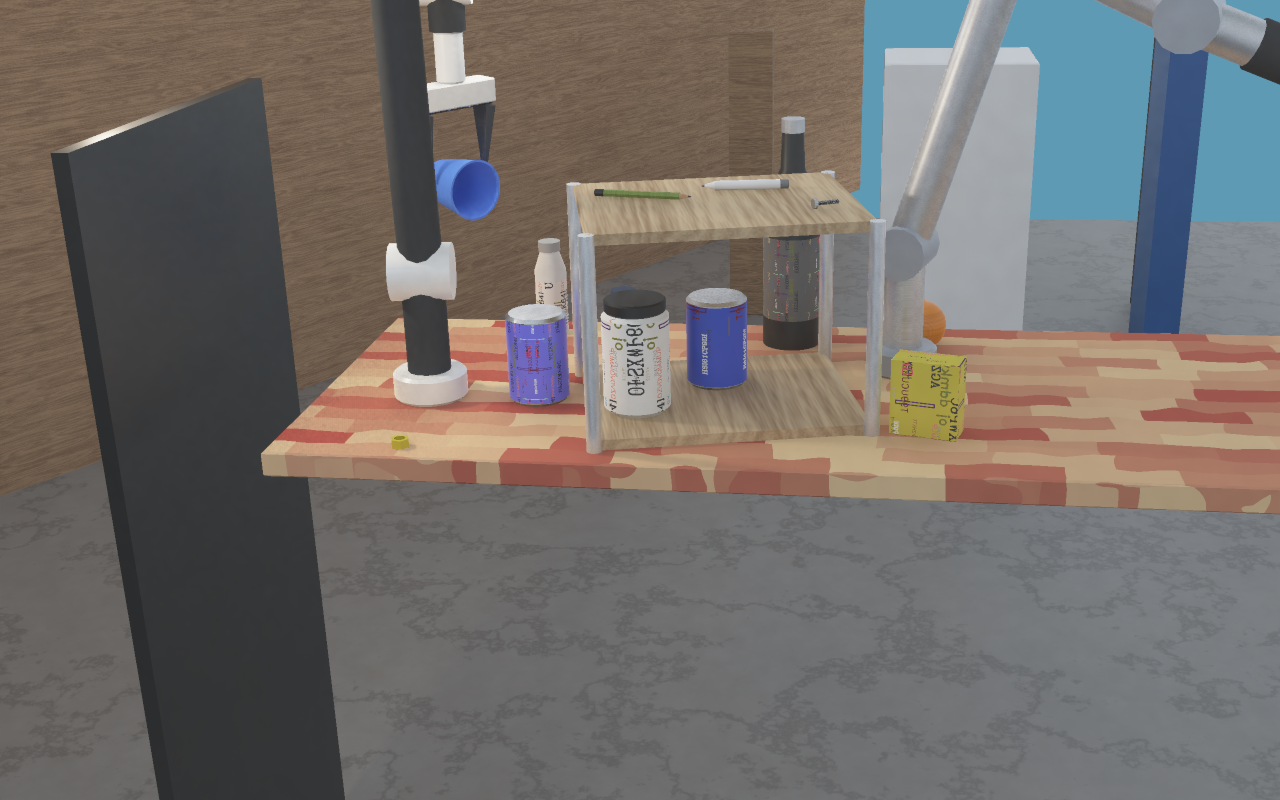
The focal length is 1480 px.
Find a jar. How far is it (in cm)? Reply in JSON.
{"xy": [636, 353], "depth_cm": 168.3}
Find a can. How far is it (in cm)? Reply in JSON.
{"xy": [716, 338], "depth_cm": 177.0}
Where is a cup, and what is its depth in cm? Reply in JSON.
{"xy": [467, 187], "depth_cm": 222.8}
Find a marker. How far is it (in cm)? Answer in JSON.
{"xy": [748, 184], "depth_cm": 175.1}
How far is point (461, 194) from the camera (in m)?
2.23
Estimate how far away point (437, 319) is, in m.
1.79
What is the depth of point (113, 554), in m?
3.46
